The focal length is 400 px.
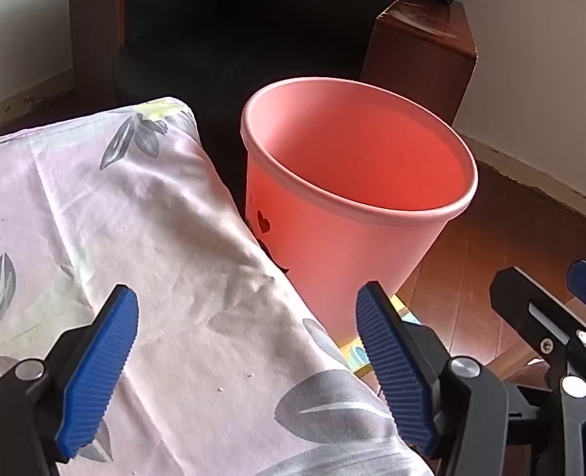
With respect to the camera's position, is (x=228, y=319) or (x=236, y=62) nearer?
(x=228, y=319)

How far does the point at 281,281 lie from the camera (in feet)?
0.85

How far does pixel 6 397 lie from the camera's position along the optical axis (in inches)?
2.44

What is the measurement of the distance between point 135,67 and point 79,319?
732 mm

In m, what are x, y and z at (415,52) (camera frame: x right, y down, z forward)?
(0.204, -0.290, 0.580)

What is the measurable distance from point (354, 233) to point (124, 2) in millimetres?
769

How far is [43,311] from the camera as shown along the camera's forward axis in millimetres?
214

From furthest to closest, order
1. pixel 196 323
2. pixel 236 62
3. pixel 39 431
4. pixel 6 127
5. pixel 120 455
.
pixel 6 127, pixel 236 62, pixel 196 323, pixel 120 455, pixel 39 431

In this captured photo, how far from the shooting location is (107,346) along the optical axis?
0.300 ft

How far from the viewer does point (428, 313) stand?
0.88 m

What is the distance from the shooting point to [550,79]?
42.87 inches

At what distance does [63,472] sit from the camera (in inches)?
6.07

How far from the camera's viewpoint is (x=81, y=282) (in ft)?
0.77

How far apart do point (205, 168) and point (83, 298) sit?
14.8 cm

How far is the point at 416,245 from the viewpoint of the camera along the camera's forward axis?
32.3 centimetres

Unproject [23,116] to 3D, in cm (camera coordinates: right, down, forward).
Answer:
(-89.5, -38.4, 108.2)

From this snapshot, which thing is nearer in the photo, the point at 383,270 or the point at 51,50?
the point at 383,270

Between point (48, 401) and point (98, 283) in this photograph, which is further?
point (98, 283)

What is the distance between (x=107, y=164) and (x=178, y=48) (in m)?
0.63

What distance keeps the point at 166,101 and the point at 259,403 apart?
30.9cm

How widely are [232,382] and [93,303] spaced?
9.9 centimetres

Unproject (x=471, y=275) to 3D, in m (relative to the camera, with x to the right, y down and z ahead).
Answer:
(0.468, 0.107, 0.985)

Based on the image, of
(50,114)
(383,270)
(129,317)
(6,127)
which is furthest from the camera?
(50,114)
